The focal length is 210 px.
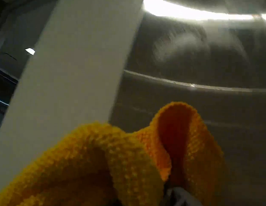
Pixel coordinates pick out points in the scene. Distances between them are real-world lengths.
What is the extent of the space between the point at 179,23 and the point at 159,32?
2.3 centimetres

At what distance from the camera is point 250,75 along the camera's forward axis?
0.150 meters

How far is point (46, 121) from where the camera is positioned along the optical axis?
0.318 meters

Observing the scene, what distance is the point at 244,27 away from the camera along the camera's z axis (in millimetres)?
171

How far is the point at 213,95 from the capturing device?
0.157m

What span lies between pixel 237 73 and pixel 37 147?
280 millimetres

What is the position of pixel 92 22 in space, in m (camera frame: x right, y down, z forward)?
(-0.072, -0.143, 0.375)

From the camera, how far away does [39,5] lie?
1589 millimetres

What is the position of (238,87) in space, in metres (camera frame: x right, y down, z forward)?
(0.079, -0.013, 0.151)

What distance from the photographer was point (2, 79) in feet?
12.603

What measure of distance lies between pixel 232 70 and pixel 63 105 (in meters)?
0.240

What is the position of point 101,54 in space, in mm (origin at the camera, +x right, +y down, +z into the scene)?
(-48, -74, 319)

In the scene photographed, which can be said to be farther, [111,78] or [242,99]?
[111,78]

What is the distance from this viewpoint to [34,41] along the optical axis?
273.0 cm

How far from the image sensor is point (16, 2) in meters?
1.628

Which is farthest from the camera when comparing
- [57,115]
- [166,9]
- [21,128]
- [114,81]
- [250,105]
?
[21,128]

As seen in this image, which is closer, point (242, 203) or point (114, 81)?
point (242, 203)

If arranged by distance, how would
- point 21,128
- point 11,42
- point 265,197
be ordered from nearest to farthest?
point 265,197 < point 21,128 < point 11,42

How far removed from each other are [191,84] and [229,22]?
7.0 centimetres

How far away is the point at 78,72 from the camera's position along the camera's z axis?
1.081 ft

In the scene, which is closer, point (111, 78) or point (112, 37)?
point (111, 78)

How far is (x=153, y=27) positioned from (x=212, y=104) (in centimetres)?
11.5

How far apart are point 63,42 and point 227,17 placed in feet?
1.006
